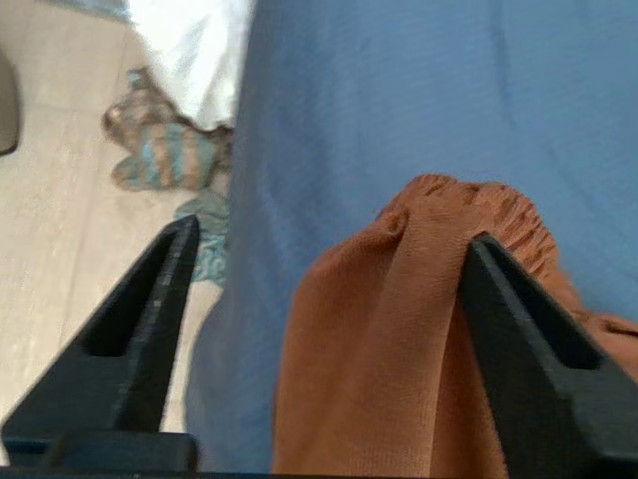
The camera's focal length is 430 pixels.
What's the straight distance from the point at (58, 391) over to the point at (297, 436)? In cm, please. No need to be exact. Tell me briefly. -> Somewhere around 9 cm.
How far does the camera sit from the point at (365, 205)? In cm, please. No need to be exact. Tell me briefly. -> The depth is 28 cm.
The point at (430, 341) and the point at (627, 63): distance? In cm, please. No need to be exact. Tell me briefly. -> They're about 37 cm apart.
Given the point at (242, 420) and the point at (527, 156), return the one farther from the camera. Tell me briefly. -> Probably the point at (527, 156).
Looking at this photo, what's the depth of the point at (430, 341)? In cm, please. No need to be exact. Tell me briefly. -> It's roughly 11 cm from the lens.
How far away from the viewer does the point at (297, 436) sit? In cm, please. No need to be exact. Tell me briefly. -> 14 cm or so.
What is the depth value of the point at (58, 391)? In cm, please. No need to be exact. Tell me briefly. -> I'd say 7 cm.
